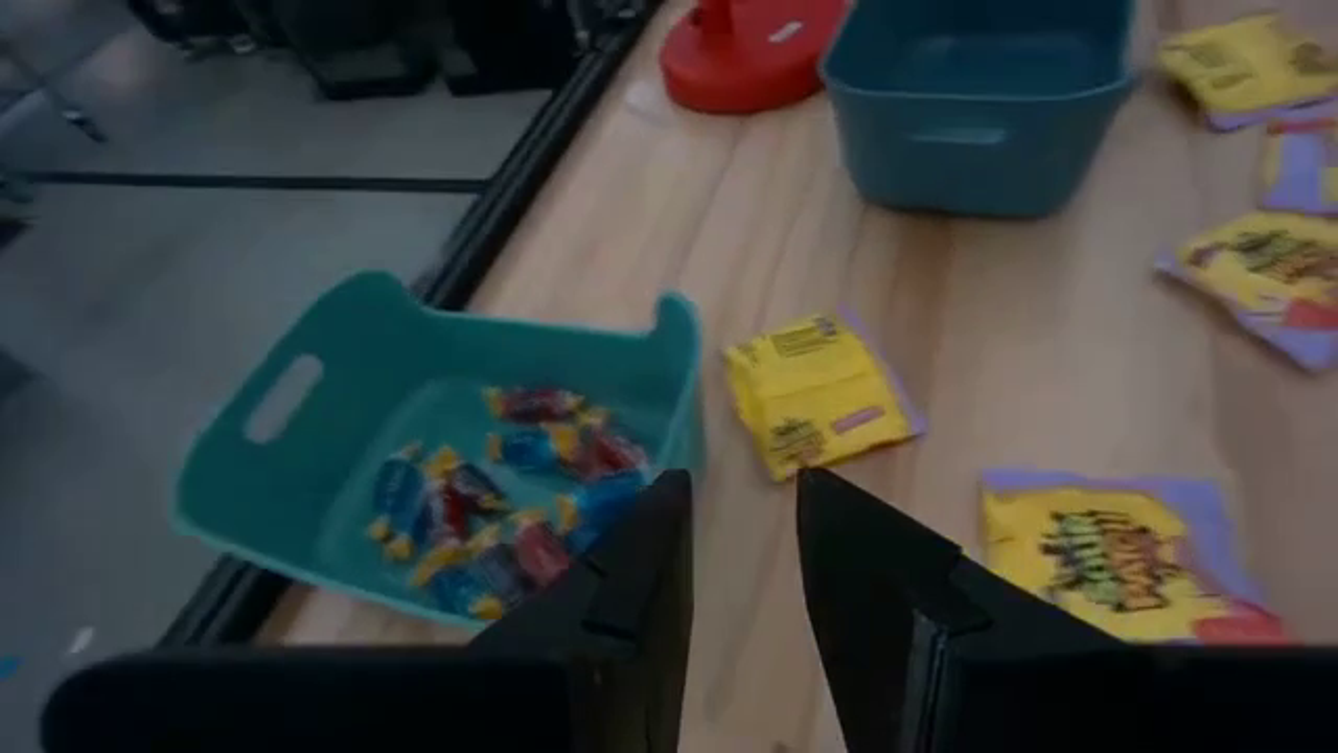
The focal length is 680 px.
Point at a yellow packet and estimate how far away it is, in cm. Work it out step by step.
Position in the image: (814, 388)
Edges: (740, 418), (887, 368)
Span in the image = sqrt((887 - 740)^2 + (418 - 368)^2) = 155 px
Actual span: about 7.2 cm
Distance = focal length * actual span / span in the image = 680 * 7.2 / 155 = 31.6 cm
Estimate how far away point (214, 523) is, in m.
0.269
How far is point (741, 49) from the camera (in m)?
0.482
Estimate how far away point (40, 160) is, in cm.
300.0
